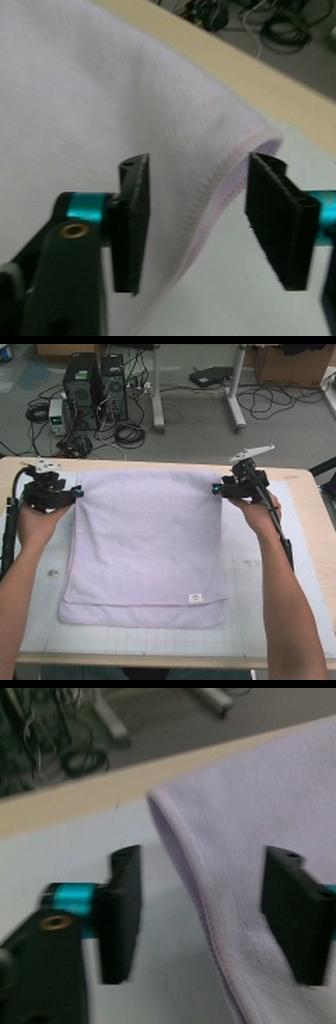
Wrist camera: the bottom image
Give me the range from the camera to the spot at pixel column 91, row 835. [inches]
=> about 10.6 in
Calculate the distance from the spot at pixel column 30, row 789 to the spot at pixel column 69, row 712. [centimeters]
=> about 63.4 cm
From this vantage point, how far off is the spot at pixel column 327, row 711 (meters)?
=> about 1.564 m
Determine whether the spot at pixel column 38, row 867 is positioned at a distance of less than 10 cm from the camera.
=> no
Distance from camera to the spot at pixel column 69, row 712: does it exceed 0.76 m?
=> yes
